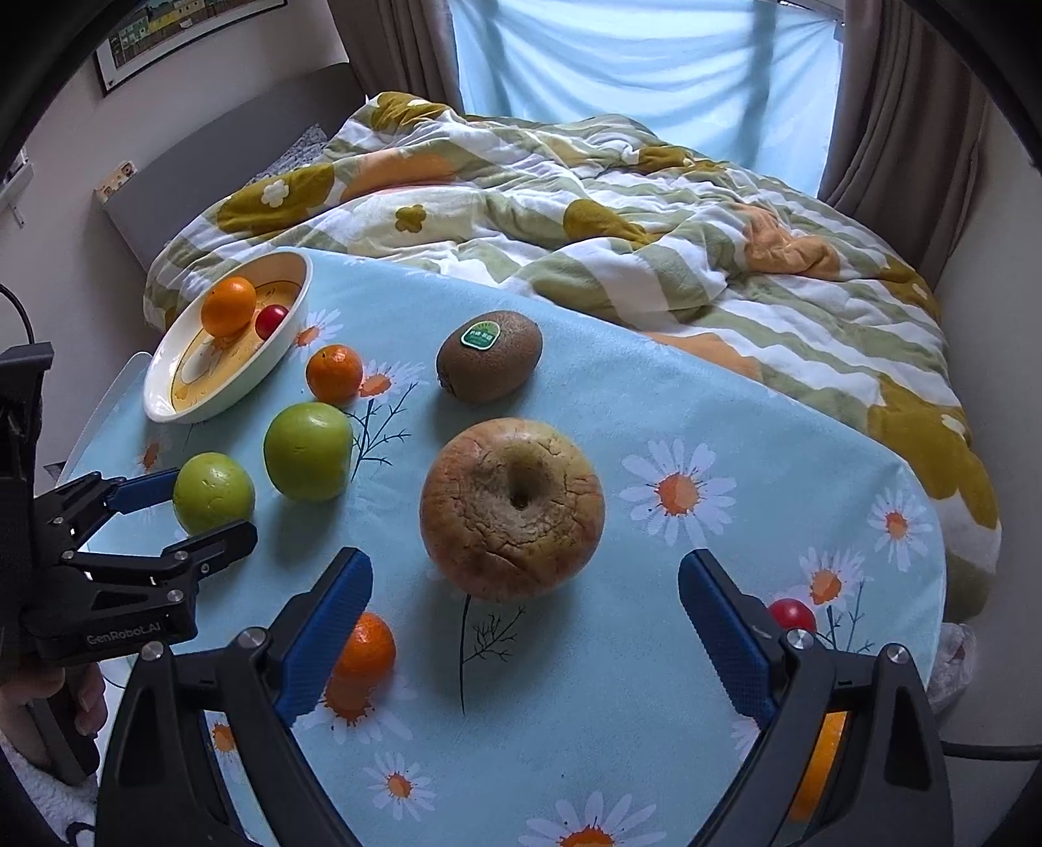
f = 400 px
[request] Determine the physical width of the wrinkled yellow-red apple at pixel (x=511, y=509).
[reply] About 6.8 cm, judging by the image.
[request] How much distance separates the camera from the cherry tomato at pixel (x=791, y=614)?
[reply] About 13.2 cm.
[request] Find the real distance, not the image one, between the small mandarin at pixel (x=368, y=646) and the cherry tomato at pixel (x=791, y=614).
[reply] I'd say 18.0 cm.
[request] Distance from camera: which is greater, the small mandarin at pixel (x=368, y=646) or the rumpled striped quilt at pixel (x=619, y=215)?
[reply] That's the rumpled striped quilt.
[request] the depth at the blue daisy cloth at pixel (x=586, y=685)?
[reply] The depth is 15.0 cm.
